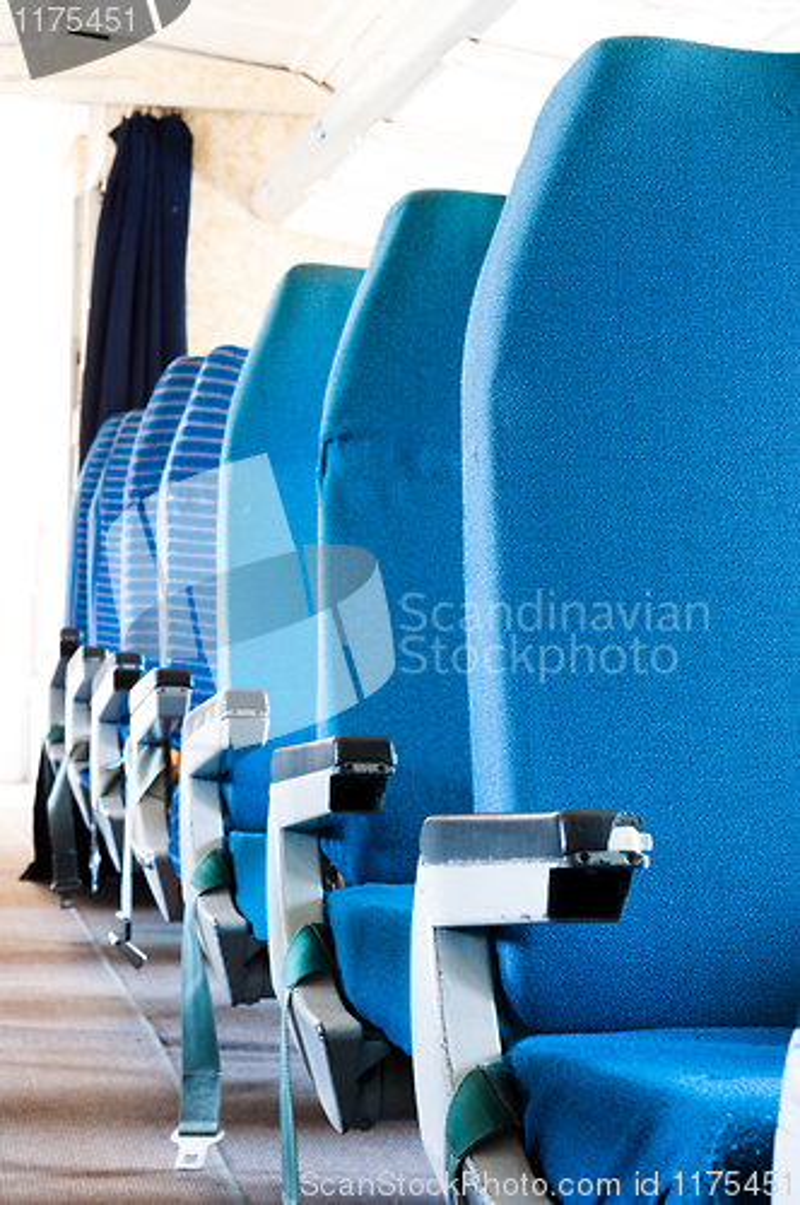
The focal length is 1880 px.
What is the true 3D distance from the metal armrest near column 297, row 902 to the seat cushion near column 377, row 953?
=> About 17 cm apart.
Please compute the straight-line distance between the armrest support arm near column 461, row 933 and the blue seat near column 377, row 649.
=> ~57 cm
What's the difference between how far the metal armrest near column 297, row 902 is and how far the armrest support arm near column 461, row 933 is from the camera?
=> 43 cm more distance.
Checking: how far is point column 731, row 324 from point column 712, row 702?
=> Roughly 32 cm in a straight line.
depth of the blue seat near column 377, row 649
=> Roughly 196 cm from the viewpoint.
How far is the seat cushion near column 377, row 953 from where the picture was taken?
=> It's about 171 cm away.
How far is point column 362, row 553 from point column 757, row 184?
=> I get 60 cm.
